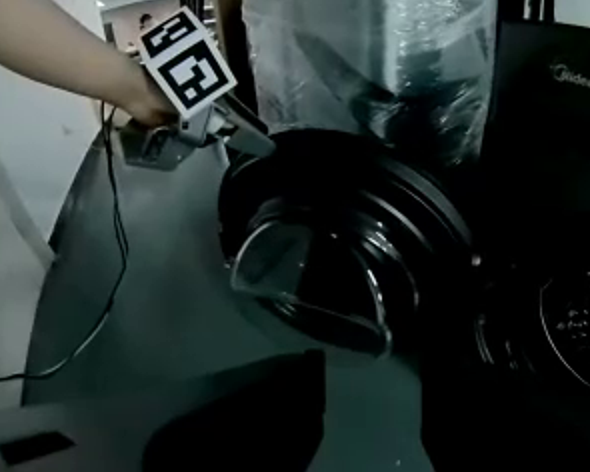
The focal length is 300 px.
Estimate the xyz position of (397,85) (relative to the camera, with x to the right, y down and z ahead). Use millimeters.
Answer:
(205, -321, 564)

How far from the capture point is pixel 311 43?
0.616 m

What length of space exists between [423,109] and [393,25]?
20.1 centimetres

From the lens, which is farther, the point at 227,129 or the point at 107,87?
the point at 227,129

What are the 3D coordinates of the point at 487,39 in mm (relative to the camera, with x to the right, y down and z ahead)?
(463, -503, 564)

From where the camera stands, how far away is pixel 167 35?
0.256m

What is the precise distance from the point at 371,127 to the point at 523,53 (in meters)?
0.408

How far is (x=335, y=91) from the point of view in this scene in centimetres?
63.2

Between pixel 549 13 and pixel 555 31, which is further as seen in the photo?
pixel 549 13

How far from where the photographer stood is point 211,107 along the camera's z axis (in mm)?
310

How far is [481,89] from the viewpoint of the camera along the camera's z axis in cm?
64.7

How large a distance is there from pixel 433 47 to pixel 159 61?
1.767ft

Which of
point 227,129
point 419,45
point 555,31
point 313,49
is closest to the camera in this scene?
point 555,31

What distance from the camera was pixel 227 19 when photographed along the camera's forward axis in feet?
3.714

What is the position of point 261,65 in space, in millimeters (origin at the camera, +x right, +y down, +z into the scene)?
(-123, -514, 853)

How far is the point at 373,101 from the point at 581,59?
45.6 cm

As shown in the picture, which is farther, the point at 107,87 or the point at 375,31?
the point at 375,31

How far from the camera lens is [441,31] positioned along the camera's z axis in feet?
1.634

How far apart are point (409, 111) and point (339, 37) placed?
0.224 meters

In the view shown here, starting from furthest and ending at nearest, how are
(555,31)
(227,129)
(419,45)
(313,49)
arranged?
1. (313,49)
2. (419,45)
3. (227,129)
4. (555,31)

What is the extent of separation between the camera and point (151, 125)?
0.320 m

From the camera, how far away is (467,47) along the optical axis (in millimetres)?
546

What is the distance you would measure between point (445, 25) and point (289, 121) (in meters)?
0.478
